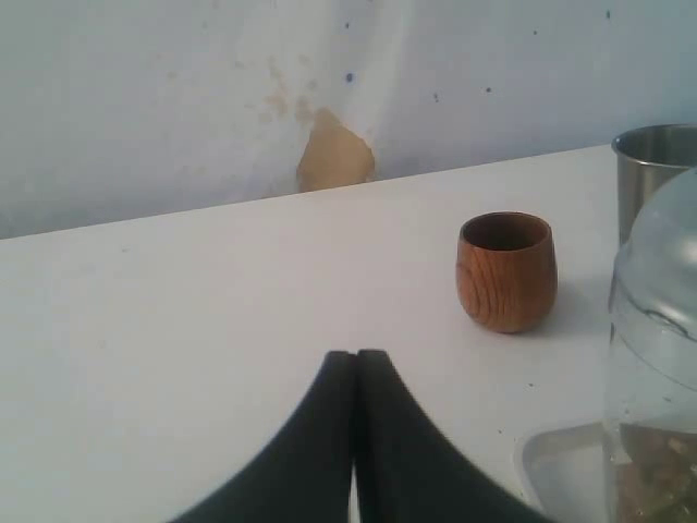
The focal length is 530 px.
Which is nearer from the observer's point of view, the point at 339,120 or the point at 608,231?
the point at 608,231

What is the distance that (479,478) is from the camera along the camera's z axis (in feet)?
0.230

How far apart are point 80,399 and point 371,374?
1.294 ft

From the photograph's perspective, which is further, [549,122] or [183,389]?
[549,122]

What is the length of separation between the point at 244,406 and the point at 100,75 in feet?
1.635

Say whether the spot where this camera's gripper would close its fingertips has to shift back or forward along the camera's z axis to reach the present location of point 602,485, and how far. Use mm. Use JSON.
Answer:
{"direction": "forward", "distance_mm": 172}

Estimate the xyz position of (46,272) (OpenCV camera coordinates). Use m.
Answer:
(-0.347, 0.041, 0.625)

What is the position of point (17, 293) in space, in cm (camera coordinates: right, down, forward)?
(-35.6, 6.1, 58.8)

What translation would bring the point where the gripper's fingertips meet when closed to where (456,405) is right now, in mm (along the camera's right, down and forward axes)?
(72, 80, 239)

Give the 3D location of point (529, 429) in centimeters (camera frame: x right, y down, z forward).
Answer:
(11.3, 11.9, 33.3)

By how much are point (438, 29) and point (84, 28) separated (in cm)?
43.4

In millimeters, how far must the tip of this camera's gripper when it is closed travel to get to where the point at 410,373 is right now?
284

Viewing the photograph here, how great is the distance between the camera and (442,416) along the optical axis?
0.352 m

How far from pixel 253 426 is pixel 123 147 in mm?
496

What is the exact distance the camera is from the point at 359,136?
73.9 cm

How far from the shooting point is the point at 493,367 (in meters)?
0.385

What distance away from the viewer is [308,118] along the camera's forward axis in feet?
2.373

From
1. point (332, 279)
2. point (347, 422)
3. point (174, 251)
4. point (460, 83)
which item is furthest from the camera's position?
point (460, 83)

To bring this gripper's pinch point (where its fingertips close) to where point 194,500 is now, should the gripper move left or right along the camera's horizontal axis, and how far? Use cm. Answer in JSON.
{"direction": "left", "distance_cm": 9.3}

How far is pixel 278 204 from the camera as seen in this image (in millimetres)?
711

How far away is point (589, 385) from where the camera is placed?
1.178 feet

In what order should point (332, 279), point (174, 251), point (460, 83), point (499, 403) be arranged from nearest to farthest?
point (499, 403), point (332, 279), point (174, 251), point (460, 83)

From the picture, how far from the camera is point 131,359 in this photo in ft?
1.496

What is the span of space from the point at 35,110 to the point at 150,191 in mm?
169

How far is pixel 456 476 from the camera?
7.0 centimetres

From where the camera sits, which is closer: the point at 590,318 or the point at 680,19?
the point at 590,318

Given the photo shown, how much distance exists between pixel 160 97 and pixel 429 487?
2.334 ft
